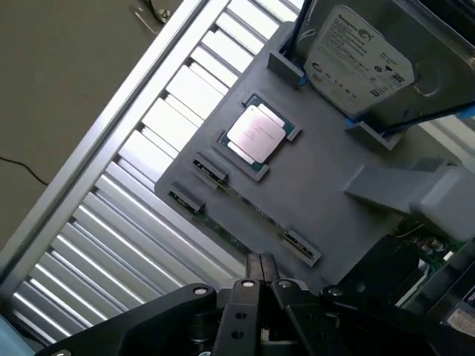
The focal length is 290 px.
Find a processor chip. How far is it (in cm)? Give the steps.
Pixel: (254, 133)
Endpoints: (237, 118), (274, 149)
Apparent size = sqrt((274 - 237)**2 + (149 - 118)**2) = 48 px
Real size ~ 4.3 cm
Depth = focal length * real size / apparent size = 290 * 4.3 / 48 = 26.0 cm
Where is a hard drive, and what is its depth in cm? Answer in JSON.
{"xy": [384, 59], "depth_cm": 16.2}
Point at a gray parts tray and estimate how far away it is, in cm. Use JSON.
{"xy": [294, 196], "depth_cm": 27.9}
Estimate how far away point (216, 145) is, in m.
0.268
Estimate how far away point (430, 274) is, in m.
0.204
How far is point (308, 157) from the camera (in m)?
0.276
